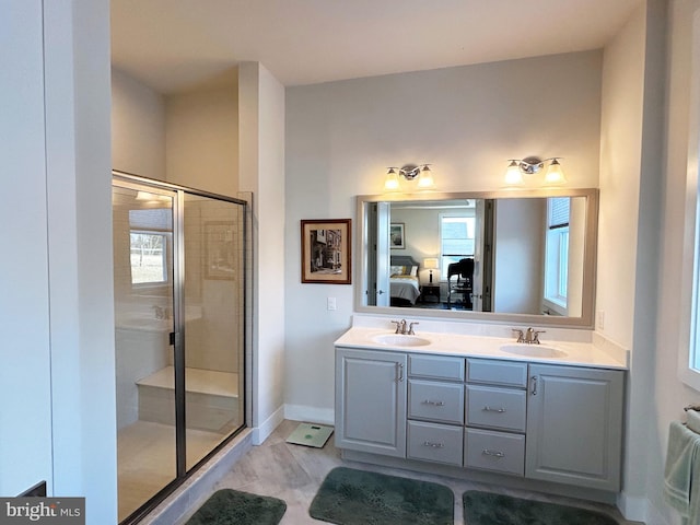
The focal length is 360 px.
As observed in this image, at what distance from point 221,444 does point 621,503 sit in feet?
8.54

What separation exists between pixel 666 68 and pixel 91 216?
9.13 ft

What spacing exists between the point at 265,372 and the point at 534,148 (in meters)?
2.73

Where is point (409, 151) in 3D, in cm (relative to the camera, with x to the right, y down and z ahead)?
(49, -91, 293)

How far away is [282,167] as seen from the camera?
3166mm

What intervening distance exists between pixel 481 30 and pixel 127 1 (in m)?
2.14

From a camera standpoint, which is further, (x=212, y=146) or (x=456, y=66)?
(x=212, y=146)

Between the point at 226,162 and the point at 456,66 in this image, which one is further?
the point at 226,162

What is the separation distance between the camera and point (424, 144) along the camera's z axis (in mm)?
2893

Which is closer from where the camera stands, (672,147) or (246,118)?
(672,147)

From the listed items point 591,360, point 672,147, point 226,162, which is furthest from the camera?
point 226,162

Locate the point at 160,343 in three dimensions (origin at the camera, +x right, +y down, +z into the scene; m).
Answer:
(-1.34, 0.58, 2.53)

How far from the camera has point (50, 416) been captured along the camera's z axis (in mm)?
648

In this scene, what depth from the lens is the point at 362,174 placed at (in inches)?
120

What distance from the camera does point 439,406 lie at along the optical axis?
2404 mm

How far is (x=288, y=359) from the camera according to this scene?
3.25 meters

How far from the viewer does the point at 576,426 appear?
219cm

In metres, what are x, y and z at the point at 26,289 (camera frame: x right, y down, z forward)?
(-0.54, 0.04, 0.60)

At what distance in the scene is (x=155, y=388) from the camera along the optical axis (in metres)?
2.54

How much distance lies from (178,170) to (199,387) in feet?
6.74

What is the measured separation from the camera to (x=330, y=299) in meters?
3.14

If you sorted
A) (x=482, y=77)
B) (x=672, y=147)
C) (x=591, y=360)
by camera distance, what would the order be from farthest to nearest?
1. (x=482, y=77)
2. (x=591, y=360)
3. (x=672, y=147)

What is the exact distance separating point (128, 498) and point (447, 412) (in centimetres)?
197
